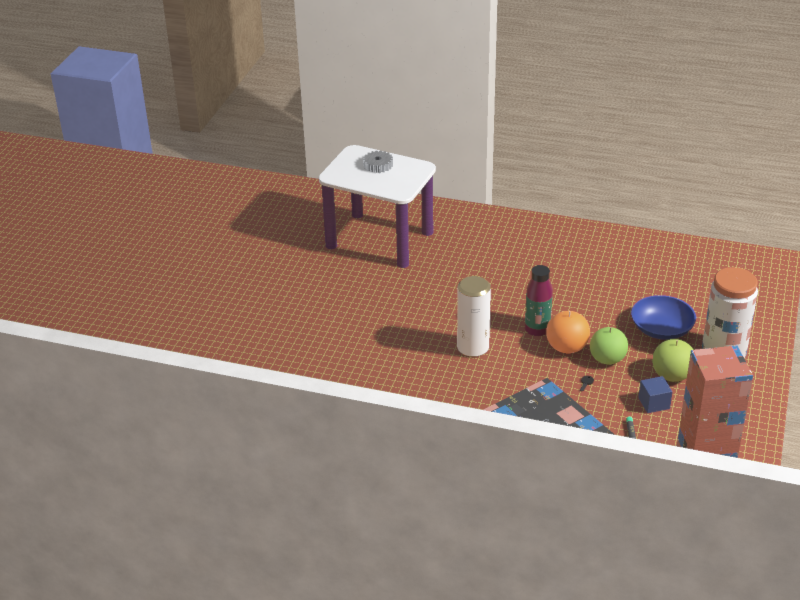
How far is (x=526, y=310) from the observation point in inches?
88.50

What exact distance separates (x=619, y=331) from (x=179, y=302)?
765 millimetres

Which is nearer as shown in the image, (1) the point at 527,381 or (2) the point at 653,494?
(2) the point at 653,494

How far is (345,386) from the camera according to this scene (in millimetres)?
1380

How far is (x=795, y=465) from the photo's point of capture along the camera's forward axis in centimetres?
300.5

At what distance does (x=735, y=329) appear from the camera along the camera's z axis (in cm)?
214.4

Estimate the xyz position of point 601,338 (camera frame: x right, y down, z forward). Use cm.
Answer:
(32.6, 6.2, 217.3)

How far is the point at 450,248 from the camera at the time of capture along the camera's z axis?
8.092 ft

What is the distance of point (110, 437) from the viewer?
1515 millimetres

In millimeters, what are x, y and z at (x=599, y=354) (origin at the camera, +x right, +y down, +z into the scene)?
(323, 88, 2174)

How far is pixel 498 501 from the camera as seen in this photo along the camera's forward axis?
4.567ft

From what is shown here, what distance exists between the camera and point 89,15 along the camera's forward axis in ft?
15.94

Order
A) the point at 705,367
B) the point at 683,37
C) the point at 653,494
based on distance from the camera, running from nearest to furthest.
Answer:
the point at 653,494
the point at 705,367
the point at 683,37

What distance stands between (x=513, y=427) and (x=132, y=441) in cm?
45.2

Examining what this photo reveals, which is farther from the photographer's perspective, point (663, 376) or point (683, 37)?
point (683, 37)

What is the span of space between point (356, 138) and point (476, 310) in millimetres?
1519

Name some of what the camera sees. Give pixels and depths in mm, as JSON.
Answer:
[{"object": "box", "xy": [715, 401], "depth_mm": 1885}, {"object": "jar", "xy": [730, 309], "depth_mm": 2121}]

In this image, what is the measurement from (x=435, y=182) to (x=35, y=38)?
6.157ft
